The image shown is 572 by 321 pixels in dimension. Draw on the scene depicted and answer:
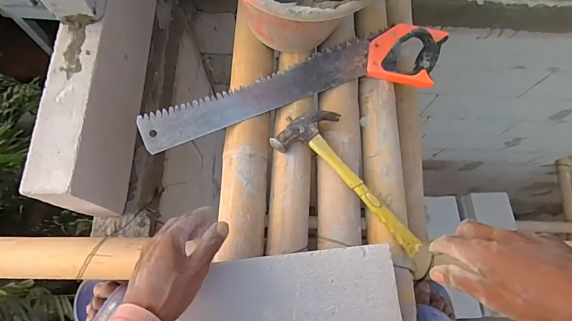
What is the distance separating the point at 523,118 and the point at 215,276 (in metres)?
1.596

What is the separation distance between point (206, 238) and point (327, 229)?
0.220 meters

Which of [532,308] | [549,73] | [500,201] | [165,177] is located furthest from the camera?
[500,201]

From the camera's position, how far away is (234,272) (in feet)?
1.441

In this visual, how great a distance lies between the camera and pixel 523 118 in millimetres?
1531

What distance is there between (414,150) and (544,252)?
1.471 ft

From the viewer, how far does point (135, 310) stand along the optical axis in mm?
327

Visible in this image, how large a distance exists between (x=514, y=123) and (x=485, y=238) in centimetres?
151.6

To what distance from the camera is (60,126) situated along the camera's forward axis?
54.4 centimetres

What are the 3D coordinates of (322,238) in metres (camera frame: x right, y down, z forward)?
(0.058, 0.122, 0.557)

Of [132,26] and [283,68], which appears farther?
[132,26]

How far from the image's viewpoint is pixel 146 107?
77.9 centimetres

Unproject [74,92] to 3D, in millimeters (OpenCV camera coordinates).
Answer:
(-337, -108, 563)

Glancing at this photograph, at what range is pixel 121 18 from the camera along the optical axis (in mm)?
665

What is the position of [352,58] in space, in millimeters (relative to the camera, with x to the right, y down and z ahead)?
(118, -181, 630)

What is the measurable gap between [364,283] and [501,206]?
1.565 metres

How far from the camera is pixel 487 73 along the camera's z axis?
123.0 centimetres

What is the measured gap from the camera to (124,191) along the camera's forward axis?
2.315 feet

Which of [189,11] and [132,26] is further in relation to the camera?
[189,11]

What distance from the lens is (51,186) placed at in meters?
0.511

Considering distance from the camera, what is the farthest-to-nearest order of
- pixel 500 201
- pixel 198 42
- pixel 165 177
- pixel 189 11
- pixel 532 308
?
pixel 500 201 → pixel 198 42 → pixel 189 11 → pixel 165 177 → pixel 532 308

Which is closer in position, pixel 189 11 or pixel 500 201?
pixel 189 11

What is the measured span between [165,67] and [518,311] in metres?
0.822
